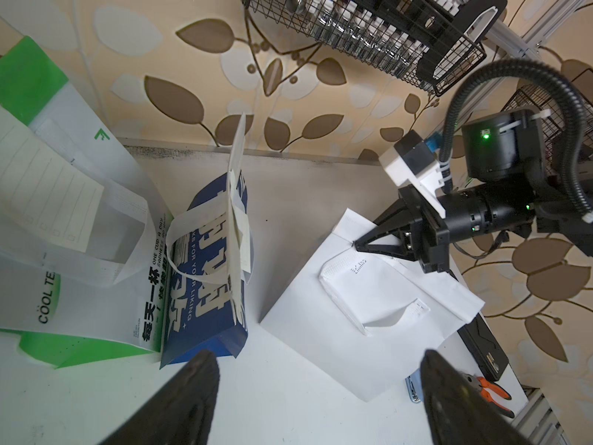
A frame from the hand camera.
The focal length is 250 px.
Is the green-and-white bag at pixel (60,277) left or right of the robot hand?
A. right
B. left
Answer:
B
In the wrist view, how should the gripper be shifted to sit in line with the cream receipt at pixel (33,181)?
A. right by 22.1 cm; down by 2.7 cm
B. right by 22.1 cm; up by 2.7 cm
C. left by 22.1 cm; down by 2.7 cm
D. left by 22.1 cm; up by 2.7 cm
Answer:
D
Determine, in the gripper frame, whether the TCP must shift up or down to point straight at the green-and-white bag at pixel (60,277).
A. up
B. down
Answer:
B
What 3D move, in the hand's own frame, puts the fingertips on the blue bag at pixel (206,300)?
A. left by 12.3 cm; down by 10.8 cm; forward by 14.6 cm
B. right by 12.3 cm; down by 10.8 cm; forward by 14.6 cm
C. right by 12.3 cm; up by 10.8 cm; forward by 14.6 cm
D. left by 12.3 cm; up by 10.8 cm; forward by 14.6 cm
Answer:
A
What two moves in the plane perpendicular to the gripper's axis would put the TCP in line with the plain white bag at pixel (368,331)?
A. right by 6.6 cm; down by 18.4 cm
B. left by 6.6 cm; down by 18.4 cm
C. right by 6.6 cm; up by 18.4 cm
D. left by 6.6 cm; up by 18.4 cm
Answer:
A
